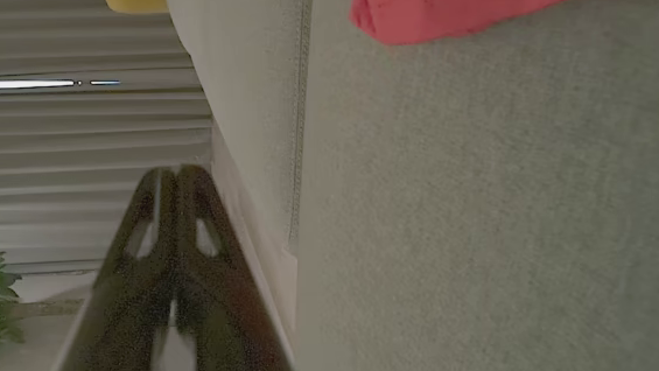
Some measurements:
Q1. Camera-wise, the surface at column 16, row 44 or the surface at column 419, row 365, which is closer?
A1. the surface at column 419, row 365

Q2. Guess how far the surface at column 622, row 42 is from the lens.
A2. 6.0 inches

Q3. Who's farther from the camera here, the surface at column 498, row 83 or the surface at column 296, row 207?
A3. the surface at column 296, row 207

Q4. The surface at column 521, row 342 vs the surface at column 450, row 335: is the first one farther from the camera? (Y/N)
A4. N

